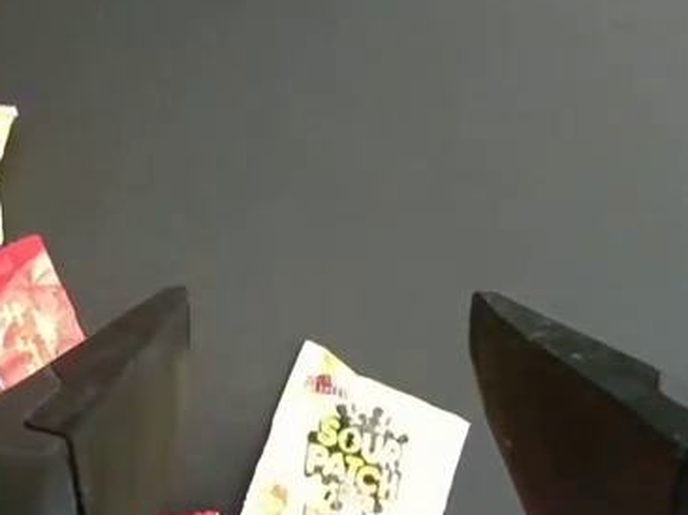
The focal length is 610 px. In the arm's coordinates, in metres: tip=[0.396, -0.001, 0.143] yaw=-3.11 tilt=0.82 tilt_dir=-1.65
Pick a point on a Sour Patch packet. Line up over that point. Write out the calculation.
Sour Patch packet: at (346, 468)
Spot straight below the gripper: (262, 420)
Gap right in the picture ≈ 0.031 m
Gap up in the picture ≈ -0.017 m
Picture right, in the arm's axes = (cos(yaw), sin(yaw)) = (cos(-3.11), sin(-3.11)) = (-1.000, -0.032)
Picture up, in the arm's axes = (-sin(yaw), cos(yaw)) = (0.032, -1.000)
Move = gap right · picture right + gap up · picture up = 0.031 · (-1.000, -0.032) + (-0.017) · (0.032, -1.000) = (-0.032, 0.016) m
Goal = tip + move = (0.396, -0.001) + (-0.032, 0.016) = (0.364, 0.015) m
Distance to move = √((-0.032)² + 0.016²) = 0.036 m
Already lined up (within 0.02 m)? 0.036 ≥ 0.02, so no
